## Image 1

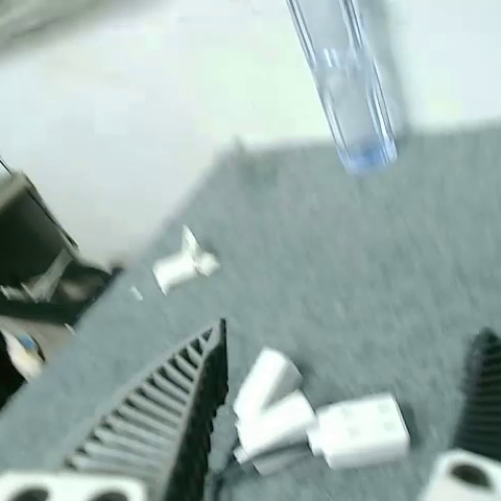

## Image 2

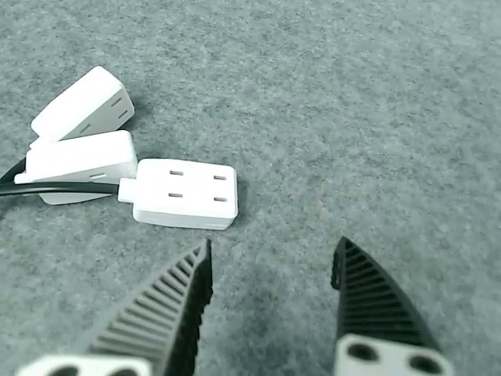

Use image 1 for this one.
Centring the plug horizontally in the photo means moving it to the left.
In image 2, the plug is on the left.
